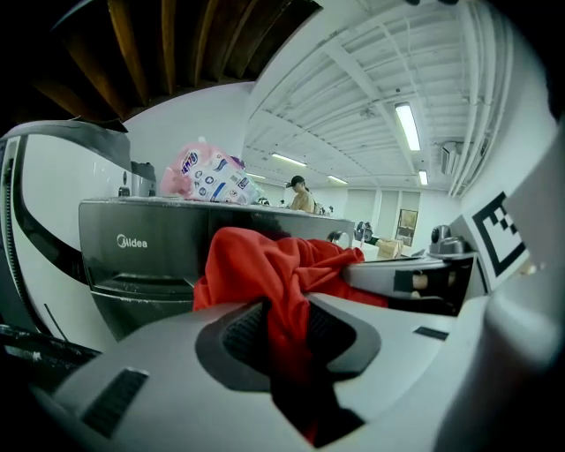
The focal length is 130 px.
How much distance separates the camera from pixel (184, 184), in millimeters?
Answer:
297 millimeters
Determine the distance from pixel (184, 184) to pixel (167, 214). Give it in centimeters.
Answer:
23 centimeters
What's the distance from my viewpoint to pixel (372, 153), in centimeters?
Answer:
267 centimeters
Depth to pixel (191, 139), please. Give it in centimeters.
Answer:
111 centimeters
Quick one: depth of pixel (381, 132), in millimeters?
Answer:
1831 millimeters
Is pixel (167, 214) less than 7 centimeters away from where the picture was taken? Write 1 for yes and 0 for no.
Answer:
0
